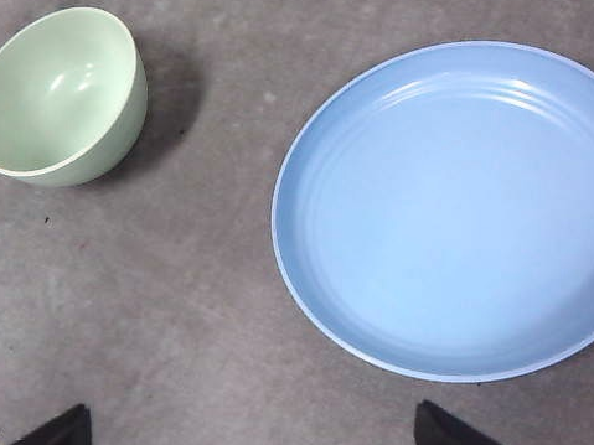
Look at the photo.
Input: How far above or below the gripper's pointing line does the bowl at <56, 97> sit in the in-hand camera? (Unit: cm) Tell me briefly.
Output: Approximately 5.2cm up.
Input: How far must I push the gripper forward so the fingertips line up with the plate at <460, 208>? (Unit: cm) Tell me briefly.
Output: Around 21.5cm forward.
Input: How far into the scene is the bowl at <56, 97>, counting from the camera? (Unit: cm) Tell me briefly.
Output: It's about 43.6cm away.
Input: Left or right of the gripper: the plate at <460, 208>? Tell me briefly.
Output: For the plate at <460, 208>, it's right.
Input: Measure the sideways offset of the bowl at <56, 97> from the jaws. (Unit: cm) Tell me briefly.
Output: For the bowl at <56, 97>: 15.3cm left.
